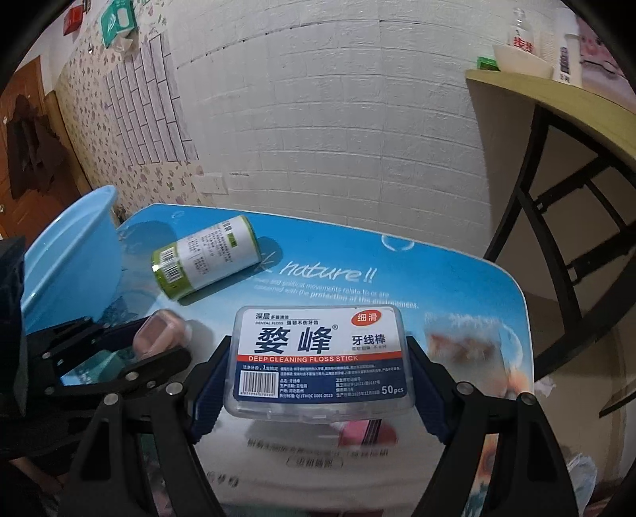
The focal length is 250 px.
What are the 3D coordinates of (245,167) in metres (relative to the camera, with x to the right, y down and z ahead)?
(-0.263, -0.378, 0.787)

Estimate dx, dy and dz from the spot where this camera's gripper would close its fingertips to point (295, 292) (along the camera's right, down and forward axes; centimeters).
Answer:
(-2.1, -2.0, 7.2)

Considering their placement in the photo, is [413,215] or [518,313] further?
[413,215]

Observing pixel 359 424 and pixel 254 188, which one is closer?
pixel 359 424

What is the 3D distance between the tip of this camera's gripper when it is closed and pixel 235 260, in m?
0.108

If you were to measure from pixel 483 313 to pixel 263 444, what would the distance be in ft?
0.637

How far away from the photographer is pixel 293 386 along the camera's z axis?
3.47 inches

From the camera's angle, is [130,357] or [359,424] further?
[130,357]

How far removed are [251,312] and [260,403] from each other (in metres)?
0.042

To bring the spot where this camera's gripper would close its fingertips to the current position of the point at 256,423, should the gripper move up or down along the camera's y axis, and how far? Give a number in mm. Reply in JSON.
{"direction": "down", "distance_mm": 59}

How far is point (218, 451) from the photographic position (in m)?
0.115

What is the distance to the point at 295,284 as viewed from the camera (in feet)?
0.681

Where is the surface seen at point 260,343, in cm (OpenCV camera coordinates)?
(-2.5, 3.0, 9.9)

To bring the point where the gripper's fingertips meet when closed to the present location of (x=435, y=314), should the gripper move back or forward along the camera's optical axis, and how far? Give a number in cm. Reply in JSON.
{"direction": "forward", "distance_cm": 4.8}

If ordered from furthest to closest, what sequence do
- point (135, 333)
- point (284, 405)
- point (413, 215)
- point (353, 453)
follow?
1. point (413, 215)
2. point (135, 333)
3. point (353, 453)
4. point (284, 405)

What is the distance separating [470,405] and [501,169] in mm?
676

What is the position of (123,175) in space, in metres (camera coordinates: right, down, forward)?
(-1.218, -0.611, 1.066)

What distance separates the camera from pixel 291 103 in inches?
22.04

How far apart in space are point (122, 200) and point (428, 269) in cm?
195.5

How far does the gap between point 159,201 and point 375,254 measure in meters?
1.370

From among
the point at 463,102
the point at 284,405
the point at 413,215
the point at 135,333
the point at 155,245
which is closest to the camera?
the point at 284,405

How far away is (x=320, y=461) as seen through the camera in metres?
0.112

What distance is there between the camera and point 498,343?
5.74 inches

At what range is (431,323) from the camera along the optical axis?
0.171 metres

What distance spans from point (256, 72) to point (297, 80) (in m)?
0.134

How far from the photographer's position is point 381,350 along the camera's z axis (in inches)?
3.81

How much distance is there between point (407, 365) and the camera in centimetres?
9.2
